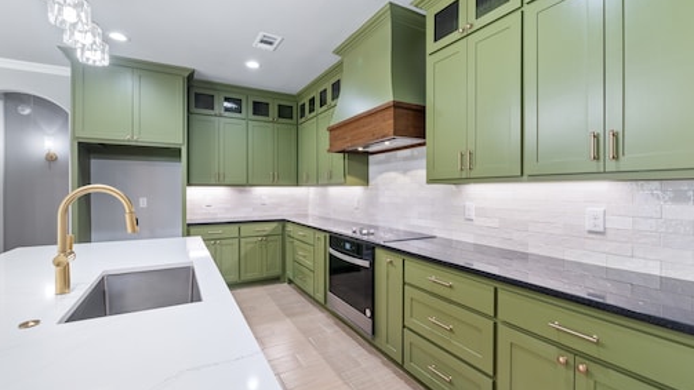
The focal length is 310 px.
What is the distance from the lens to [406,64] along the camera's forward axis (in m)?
2.41

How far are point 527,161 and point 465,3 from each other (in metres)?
1.08

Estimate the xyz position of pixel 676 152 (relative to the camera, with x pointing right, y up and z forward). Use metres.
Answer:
(1.22, 0.16, 1.17)

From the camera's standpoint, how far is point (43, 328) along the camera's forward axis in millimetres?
836

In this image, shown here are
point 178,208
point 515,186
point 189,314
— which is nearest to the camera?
point 189,314

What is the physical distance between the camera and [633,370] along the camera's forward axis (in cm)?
109

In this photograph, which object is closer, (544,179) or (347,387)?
(544,179)

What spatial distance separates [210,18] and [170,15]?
306 mm

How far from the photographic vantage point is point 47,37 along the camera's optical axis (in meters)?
2.74

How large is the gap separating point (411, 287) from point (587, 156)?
1.19 metres

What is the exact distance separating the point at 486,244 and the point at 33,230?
570 centimetres

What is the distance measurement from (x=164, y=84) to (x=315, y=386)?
135 inches

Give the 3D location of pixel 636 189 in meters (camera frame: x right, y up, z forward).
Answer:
(1.38, 0.03, 1.51)

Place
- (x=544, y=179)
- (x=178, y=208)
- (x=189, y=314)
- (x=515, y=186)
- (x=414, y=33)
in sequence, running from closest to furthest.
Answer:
(x=189, y=314) < (x=544, y=179) < (x=515, y=186) < (x=414, y=33) < (x=178, y=208)

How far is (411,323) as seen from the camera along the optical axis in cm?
205

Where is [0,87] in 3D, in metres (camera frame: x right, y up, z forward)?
(-3.69, 1.15, 3.19)

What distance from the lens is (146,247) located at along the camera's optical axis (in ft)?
6.35

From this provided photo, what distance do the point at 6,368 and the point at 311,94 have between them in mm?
3948

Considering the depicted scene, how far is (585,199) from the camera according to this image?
5.58 ft

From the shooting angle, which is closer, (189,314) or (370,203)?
(189,314)

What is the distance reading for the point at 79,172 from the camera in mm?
3266

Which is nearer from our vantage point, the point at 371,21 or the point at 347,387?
the point at 347,387

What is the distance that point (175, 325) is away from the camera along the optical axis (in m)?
0.87
